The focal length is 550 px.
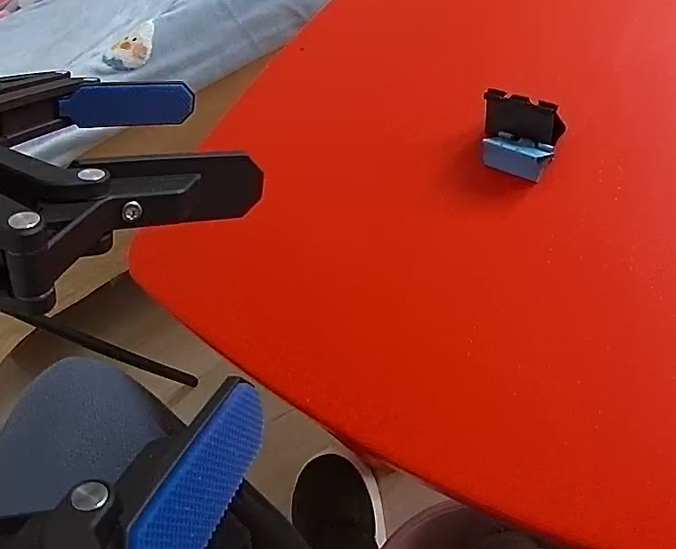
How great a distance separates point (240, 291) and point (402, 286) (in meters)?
0.09

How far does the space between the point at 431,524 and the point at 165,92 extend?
41.0cm

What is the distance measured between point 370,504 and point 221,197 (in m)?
0.59

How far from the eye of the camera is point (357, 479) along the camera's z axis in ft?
2.18

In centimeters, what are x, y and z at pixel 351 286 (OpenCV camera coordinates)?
(0.6, 0.6, 26.3)

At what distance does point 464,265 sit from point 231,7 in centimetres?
56.3

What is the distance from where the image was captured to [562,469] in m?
0.18

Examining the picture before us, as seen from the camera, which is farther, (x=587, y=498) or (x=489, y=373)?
(x=489, y=373)

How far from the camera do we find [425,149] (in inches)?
11.45

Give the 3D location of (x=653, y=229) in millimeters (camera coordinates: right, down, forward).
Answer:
(137, -19, 212)

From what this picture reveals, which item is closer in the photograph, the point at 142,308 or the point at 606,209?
the point at 606,209

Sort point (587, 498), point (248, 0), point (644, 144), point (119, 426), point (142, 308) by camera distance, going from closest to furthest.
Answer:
point (587, 498) < point (644, 144) < point (119, 426) < point (248, 0) < point (142, 308)

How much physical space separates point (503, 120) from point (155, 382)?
2.767ft

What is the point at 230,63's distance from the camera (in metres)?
0.68

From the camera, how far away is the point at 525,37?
310mm

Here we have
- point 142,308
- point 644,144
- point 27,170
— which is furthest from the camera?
point 142,308

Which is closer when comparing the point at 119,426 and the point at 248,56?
the point at 119,426

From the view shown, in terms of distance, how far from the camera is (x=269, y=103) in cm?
37.2

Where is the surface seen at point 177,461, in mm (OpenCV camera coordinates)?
(-30, 33, 92)

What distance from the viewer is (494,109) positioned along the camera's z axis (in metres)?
0.26

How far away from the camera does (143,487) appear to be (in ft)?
0.28

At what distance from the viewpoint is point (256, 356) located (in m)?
0.26

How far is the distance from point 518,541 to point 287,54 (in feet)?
1.81
